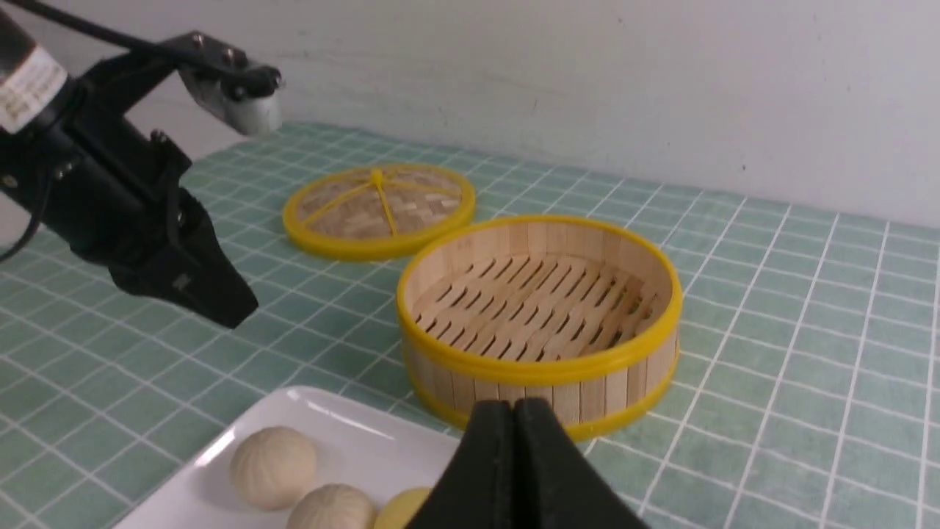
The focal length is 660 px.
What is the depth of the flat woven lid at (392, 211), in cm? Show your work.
Actual size ≈ 22.4 cm
Endpoints: (283, 223), (476, 202)
Size in pixels = √((476 − 283)² + (223 − 202)²) = 194 px
Distance from the camera = focal length × actual size ÷ size in pixels = 660 × 22.4 ÷ 194 = 76.2 cm
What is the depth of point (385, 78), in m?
1.00
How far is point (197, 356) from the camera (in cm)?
59.1
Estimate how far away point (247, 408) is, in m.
0.53
